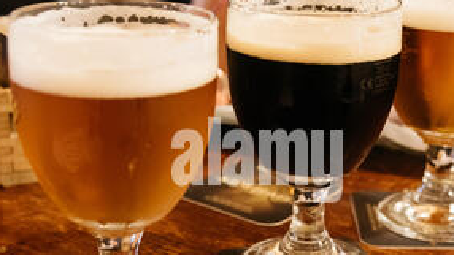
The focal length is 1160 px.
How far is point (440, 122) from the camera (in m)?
0.673
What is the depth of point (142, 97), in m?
0.496
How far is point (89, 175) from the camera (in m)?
0.510
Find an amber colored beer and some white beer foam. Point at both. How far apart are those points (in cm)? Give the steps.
Amber colored beer: at (110, 152), depth ≈ 50.2 cm
White beer foam: at (111, 53), depth ≈ 48.6 cm
Gap across the image ≈ 4.2 cm
Depth gap = 50.2 - 48.6 = 1.6 cm
Straight-line distance = √(gap across the image² + depth gap²) = √(4.2² + 1.6²) = 4.5 cm
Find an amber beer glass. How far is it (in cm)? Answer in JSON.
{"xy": [113, 152], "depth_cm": 50.2}
